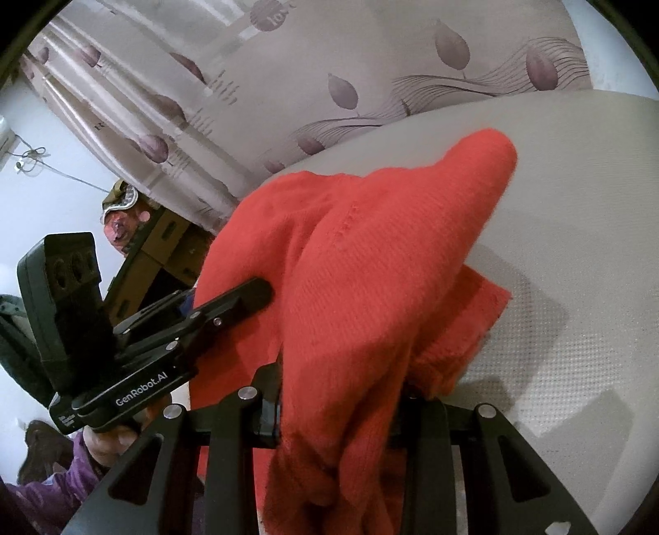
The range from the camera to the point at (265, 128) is 51 cm.
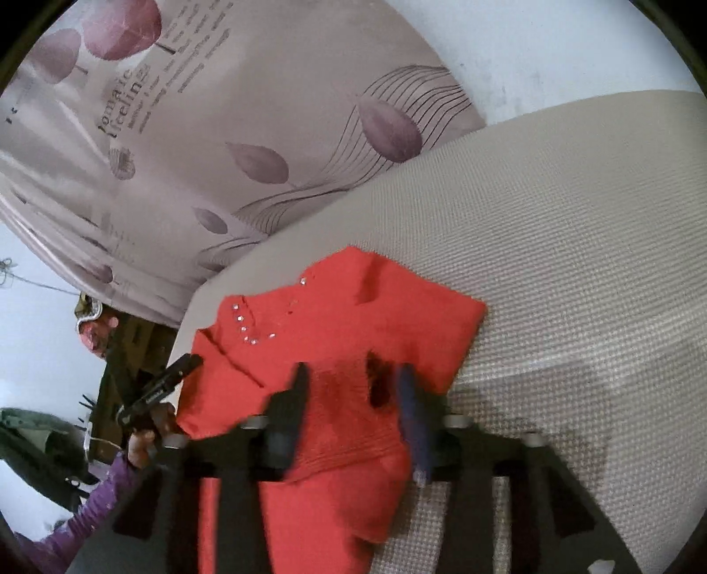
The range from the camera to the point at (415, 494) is 11 cm.
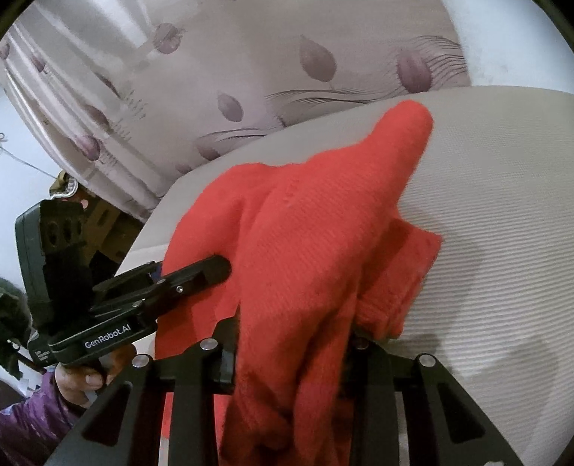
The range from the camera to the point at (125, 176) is 71 cm.
